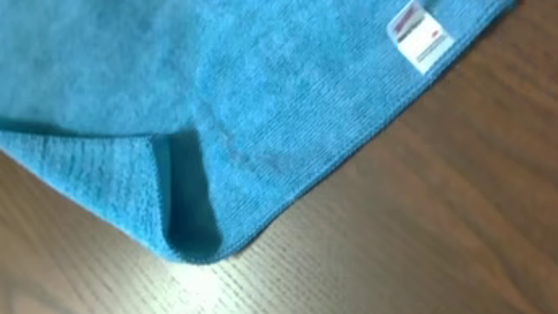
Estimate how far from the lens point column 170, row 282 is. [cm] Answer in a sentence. The z-distance from the camera to point column 170, row 282 is 31.3 centimetres.
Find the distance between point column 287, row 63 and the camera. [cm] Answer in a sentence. The camera sees point column 287, row 63 at a depth of 29.2 centimetres.
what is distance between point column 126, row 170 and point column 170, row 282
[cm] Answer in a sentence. Measured in 3D, the distance from point column 126, row 170 to point column 170, row 282 is 7.4 centimetres.
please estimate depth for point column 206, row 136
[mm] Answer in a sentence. Along the camera's viewing axis, point column 206, row 136 is 309 millimetres out.
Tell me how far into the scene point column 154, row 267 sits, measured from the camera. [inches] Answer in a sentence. Point column 154, row 267 appears at a camera distance of 12.5 inches.
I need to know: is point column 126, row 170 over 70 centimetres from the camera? No.
